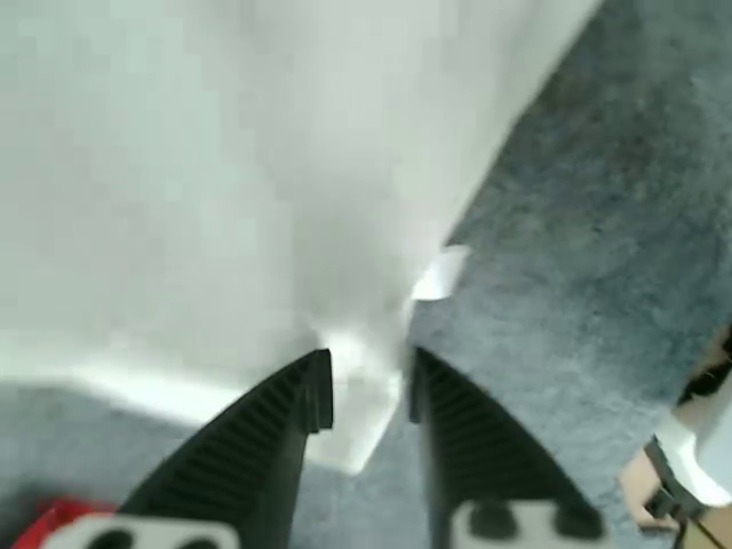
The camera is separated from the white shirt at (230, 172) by 114 mm.
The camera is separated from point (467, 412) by 104 mm.
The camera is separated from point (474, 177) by 133 mm.
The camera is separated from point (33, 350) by 120 mm.
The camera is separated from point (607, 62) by 130 mm.
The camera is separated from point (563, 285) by 159 mm.
